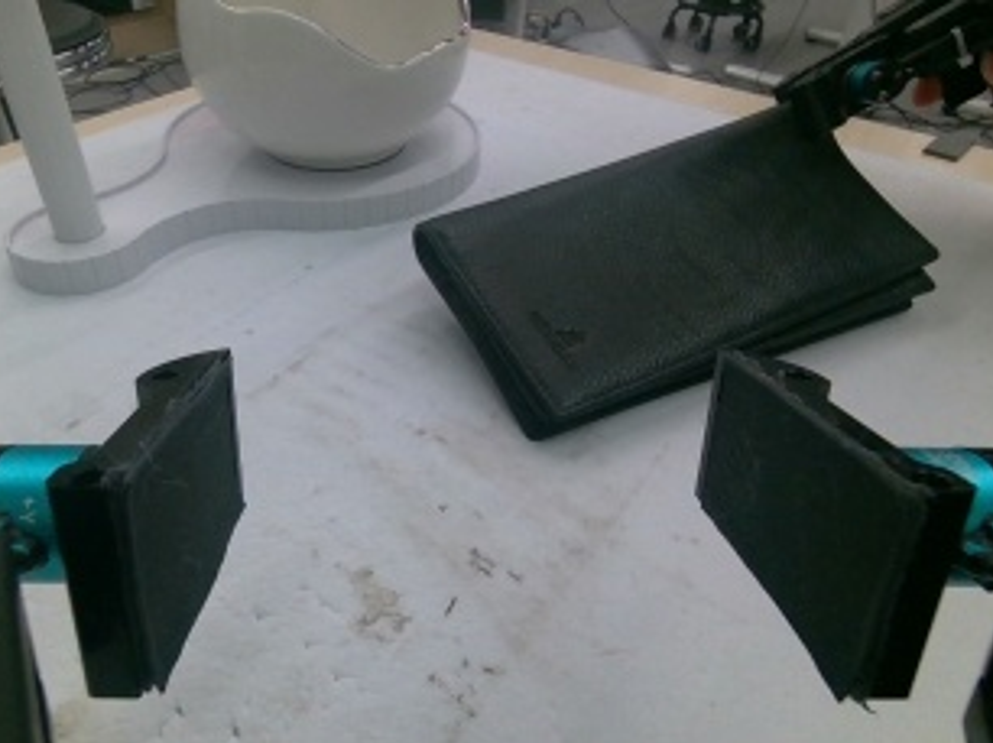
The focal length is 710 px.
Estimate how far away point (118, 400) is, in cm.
23.6
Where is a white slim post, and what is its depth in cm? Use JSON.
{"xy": [56, 170], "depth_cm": 27.1}
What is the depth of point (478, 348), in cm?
24.7
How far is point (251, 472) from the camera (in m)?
0.213
